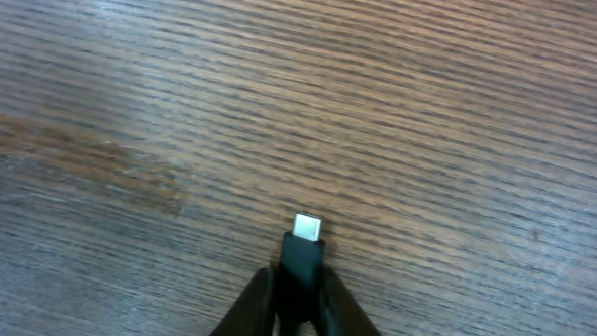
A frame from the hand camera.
The estimated depth of pixel (490,30) from the camera is 0.09 m.
The z-distance from the camera to pixel (422,97) is 0.09 m.
The distance from the camera to pixel (115,127) is 0.10 m.
The estimated depth of pixel (28,234) from the camera is 0.10 m.
